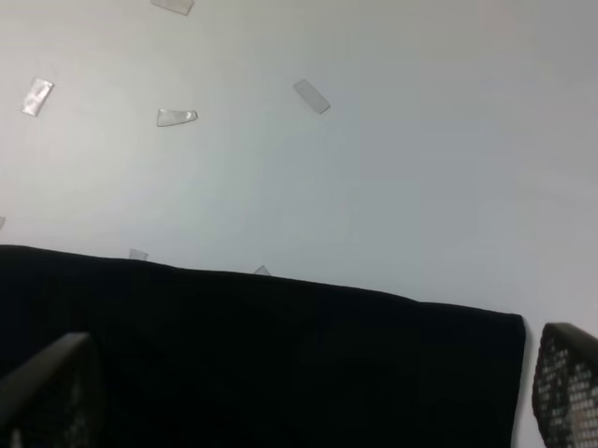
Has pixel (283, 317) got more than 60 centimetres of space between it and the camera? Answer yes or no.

No.

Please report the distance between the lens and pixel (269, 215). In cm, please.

43.3

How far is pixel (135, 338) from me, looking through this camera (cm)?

39.4

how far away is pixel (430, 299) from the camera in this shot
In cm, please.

42.3

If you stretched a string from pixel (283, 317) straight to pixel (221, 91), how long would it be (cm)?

18.2

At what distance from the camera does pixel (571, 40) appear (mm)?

440

